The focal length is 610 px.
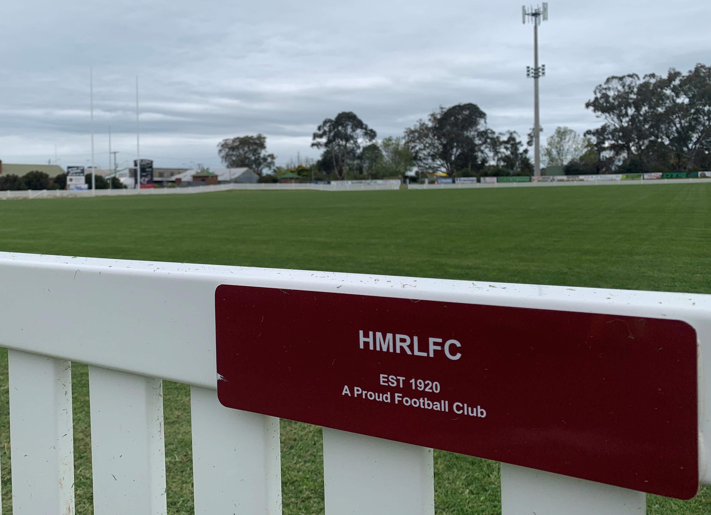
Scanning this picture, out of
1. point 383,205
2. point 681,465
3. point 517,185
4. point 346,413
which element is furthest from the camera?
point 517,185

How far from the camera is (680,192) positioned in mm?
33219

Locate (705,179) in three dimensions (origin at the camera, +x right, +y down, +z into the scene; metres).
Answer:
(36.80, -8.17, 64.31)

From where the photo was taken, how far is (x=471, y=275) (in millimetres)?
7785

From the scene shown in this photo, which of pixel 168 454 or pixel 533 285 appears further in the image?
pixel 168 454

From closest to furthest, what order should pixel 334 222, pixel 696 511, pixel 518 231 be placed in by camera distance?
pixel 696 511, pixel 518 231, pixel 334 222

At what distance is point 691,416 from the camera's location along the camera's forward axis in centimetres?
61

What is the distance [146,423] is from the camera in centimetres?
105

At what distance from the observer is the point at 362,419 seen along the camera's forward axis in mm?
832

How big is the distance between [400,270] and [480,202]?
19.3 metres

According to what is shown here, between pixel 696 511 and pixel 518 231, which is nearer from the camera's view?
pixel 696 511

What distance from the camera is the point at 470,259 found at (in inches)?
362

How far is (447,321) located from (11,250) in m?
12.3

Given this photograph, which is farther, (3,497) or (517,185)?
(517,185)

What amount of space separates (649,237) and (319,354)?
12.0 metres

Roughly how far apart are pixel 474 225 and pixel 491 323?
14.8 metres

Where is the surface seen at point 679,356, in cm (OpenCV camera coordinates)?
(33, 10, 61)

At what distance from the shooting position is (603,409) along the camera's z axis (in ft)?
2.15

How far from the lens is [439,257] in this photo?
9453 mm

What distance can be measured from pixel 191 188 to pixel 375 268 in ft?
212

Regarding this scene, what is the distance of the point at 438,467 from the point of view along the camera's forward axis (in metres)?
2.55

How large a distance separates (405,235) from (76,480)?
10.9m

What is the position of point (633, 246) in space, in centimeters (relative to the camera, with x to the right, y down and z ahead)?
(463, -18, 1019)
